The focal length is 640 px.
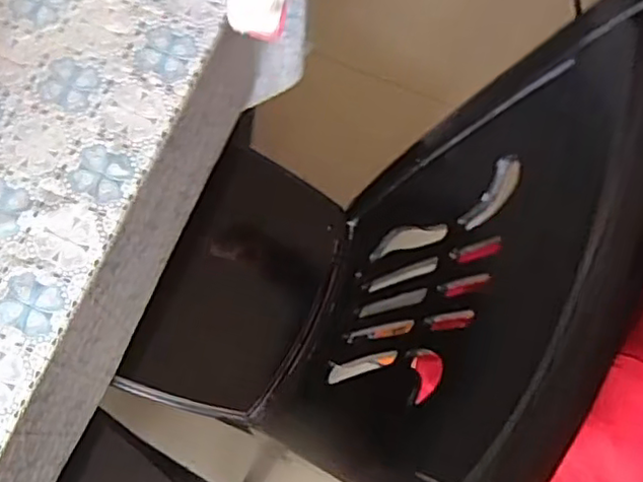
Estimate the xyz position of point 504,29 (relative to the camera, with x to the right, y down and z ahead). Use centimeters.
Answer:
(36.1, -43.1, 145.7)

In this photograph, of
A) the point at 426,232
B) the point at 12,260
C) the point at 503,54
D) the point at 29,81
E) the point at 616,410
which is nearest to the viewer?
the point at 616,410

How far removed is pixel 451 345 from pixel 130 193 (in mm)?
335

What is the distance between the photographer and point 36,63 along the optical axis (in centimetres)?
65.7

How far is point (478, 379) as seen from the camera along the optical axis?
1.690 feet

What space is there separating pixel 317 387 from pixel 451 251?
267mm

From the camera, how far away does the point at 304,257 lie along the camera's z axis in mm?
1666

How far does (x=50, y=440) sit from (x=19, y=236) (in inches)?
9.64

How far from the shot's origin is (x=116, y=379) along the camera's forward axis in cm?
87.2

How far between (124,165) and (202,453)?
83.2 centimetres

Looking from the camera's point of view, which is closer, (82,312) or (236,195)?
(82,312)

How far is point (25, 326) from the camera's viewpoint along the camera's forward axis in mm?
576

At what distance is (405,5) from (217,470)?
103.5 cm

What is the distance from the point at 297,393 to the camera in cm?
86.6

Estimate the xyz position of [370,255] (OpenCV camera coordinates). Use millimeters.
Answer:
(60, 20, 883)

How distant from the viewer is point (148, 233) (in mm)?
738

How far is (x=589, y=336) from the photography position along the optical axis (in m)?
0.493

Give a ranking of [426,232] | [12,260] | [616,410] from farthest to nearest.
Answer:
[426,232] → [12,260] → [616,410]

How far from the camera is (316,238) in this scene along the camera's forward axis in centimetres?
166.0

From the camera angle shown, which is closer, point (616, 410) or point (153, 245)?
point (616, 410)

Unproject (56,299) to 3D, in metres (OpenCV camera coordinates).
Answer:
(-0.256, 0.057, 0.587)

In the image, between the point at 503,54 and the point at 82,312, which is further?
the point at 503,54

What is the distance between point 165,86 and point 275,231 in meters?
0.976
